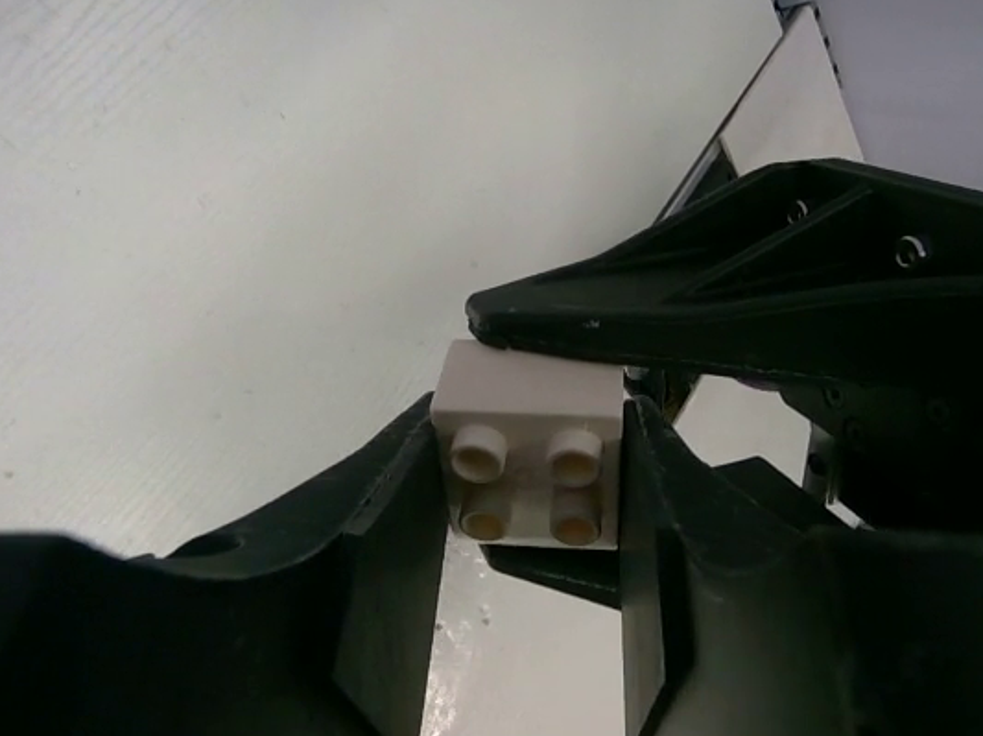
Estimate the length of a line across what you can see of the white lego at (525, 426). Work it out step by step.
True size ≈ 3.6 cm
Endpoints: (521, 543), (529, 355)
Size in the image = sqrt((529 - 521)^2 + (543 - 355)^2) = 188 px
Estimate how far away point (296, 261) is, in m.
0.34
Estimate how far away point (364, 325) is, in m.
0.36
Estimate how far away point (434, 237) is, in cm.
38.9
